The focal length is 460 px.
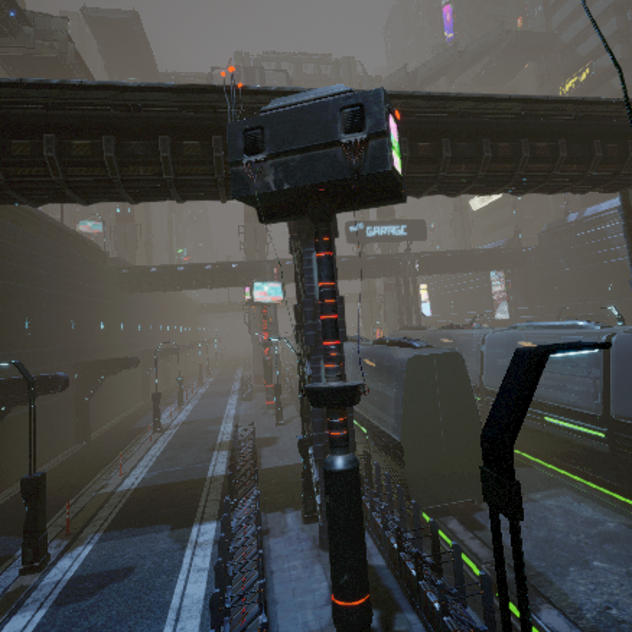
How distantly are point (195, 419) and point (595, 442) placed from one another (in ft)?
87.3

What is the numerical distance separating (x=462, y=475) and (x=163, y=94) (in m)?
14.1

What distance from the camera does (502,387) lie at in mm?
3343

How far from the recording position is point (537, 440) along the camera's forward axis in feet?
61.9

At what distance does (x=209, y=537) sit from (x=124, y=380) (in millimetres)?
30300

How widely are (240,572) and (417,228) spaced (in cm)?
3607

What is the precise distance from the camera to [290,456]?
73.3 feet

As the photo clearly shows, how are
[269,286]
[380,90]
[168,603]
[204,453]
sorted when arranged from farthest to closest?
[269,286] → [204,453] → [168,603] → [380,90]

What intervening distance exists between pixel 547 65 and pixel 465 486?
60544 mm

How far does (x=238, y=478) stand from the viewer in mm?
18700

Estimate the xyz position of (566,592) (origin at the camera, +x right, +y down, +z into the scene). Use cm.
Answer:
(622, 674, 1162)

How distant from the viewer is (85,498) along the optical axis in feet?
64.5

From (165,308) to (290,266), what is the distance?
27.7 metres

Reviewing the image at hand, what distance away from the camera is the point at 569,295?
40.6m

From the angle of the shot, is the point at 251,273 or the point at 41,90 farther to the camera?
the point at 251,273

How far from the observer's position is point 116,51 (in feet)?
183

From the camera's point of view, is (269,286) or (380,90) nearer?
(380,90)

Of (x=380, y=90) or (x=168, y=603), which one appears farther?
(x=168, y=603)

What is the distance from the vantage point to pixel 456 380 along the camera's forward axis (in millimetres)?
14966

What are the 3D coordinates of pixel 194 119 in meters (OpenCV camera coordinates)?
(-3.18, -5.25, 12.02)

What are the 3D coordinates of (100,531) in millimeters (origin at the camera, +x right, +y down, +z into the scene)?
(-6777, 6741, 16104)

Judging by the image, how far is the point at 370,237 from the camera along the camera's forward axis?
135 ft

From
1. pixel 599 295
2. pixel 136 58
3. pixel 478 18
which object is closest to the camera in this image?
pixel 599 295
